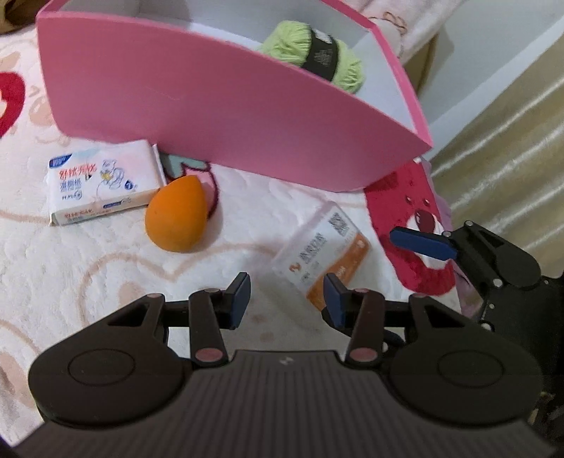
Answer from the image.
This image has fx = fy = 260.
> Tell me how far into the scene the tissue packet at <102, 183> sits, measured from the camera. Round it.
Around 14 centimeters
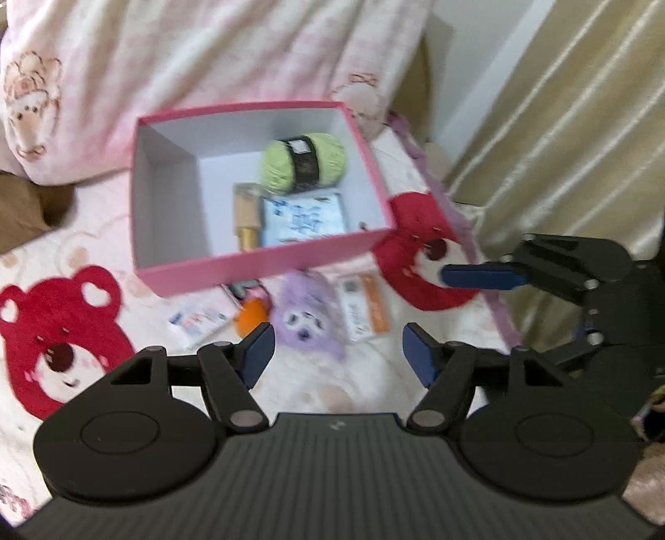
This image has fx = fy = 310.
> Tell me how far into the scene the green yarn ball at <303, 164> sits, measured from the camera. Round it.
Around 40 centimeters
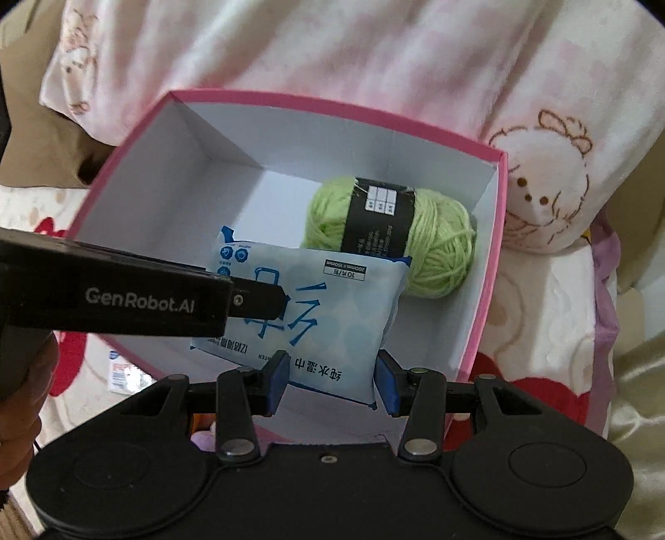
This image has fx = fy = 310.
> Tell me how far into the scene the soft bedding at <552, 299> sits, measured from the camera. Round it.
Around 23 centimeters
